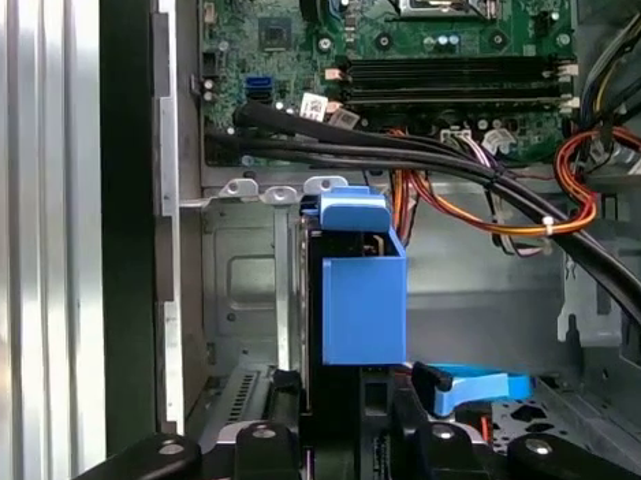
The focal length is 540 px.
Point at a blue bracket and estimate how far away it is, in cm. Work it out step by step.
Location: (362, 286)
Opposite edges: (323, 277), (406, 274)
Apparent size = sqrt((406 - 323)^2 + (277 - 274)^2) = 83 px
Real size: about 2.0 cm
Distance from the camera = focal length * real size / apparent size = 540 * 2.0 / 83 = 13.0 cm
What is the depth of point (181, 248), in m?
0.204
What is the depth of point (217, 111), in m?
0.352
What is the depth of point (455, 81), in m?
0.345
